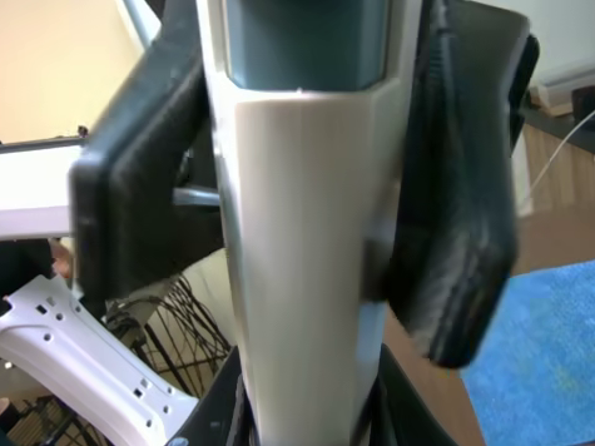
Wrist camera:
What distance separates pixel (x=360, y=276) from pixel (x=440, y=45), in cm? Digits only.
4.3
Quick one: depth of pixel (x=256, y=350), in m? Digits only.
0.068
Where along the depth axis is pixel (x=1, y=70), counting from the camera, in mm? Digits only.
1380
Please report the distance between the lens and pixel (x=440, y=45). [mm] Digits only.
70
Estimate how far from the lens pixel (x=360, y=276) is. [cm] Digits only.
6.0
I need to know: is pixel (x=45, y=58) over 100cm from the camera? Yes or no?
yes
